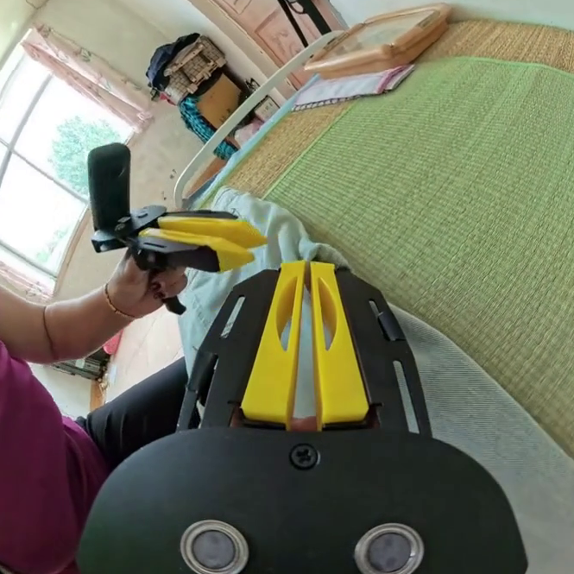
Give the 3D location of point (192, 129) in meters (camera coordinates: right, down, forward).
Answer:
(-1.079, -1.720, 2.233)

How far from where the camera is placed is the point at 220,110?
1.81 meters

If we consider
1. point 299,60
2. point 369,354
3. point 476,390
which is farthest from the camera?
point 299,60

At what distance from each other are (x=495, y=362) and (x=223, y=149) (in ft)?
8.20

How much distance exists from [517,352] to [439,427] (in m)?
0.09

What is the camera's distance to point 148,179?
248.7 cm

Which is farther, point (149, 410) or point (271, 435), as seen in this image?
point (149, 410)

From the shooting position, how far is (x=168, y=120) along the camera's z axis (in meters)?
2.19

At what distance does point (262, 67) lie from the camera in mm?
1409

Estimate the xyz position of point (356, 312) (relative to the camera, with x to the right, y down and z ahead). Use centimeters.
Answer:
(2.6, 1.0, 8.9)

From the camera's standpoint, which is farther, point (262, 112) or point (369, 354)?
point (262, 112)

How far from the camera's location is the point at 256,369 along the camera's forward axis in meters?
0.07

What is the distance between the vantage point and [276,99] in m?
1.70

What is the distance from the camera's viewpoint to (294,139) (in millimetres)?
540

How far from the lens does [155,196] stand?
263.6 centimetres

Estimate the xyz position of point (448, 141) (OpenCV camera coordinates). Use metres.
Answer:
(0.226, -0.203, 0.254)

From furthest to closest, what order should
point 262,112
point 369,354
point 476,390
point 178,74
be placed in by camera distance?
point 262,112
point 178,74
point 476,390
point 369,354

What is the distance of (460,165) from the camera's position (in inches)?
9.14

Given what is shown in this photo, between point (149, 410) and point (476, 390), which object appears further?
point (149, 410)

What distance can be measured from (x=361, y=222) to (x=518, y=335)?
9.06 inches

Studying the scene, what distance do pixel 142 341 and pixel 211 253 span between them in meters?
2.64

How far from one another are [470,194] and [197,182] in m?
2.96

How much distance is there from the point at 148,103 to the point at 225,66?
1021 mm
